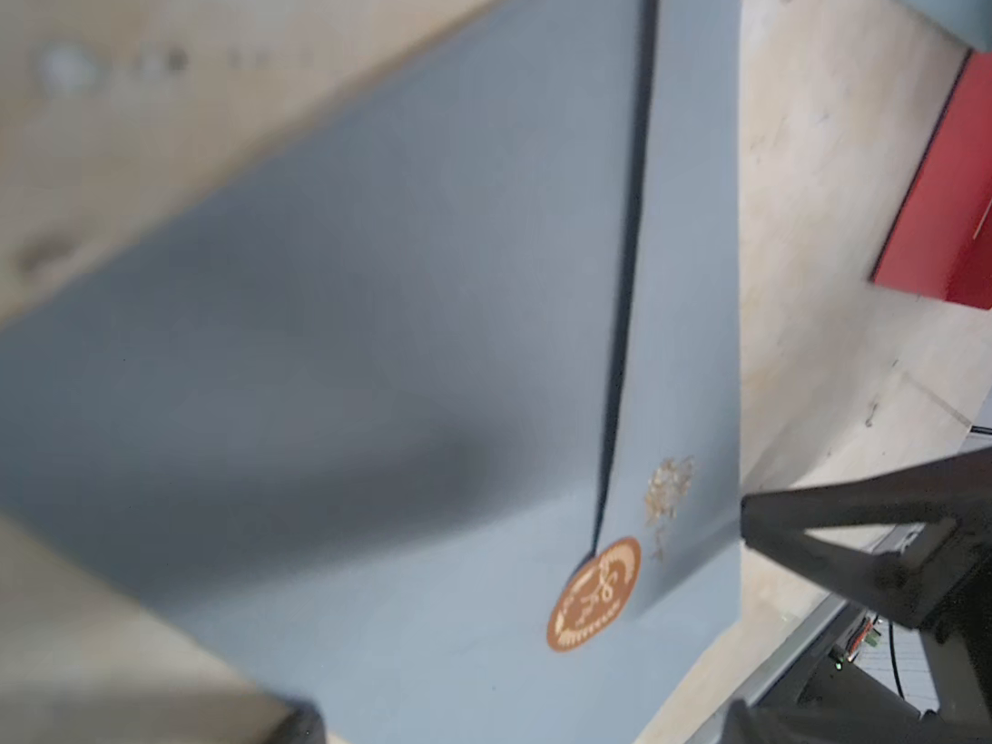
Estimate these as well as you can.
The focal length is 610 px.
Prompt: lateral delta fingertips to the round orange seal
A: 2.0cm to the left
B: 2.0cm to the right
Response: B

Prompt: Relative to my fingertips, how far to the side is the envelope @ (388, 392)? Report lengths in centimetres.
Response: 1.5cm to the left

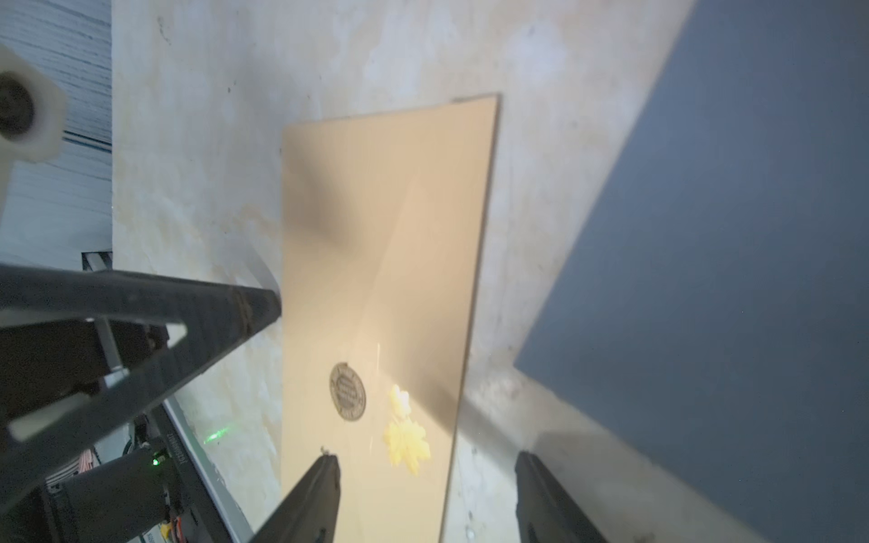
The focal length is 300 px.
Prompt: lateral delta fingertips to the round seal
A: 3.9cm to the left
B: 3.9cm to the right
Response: A

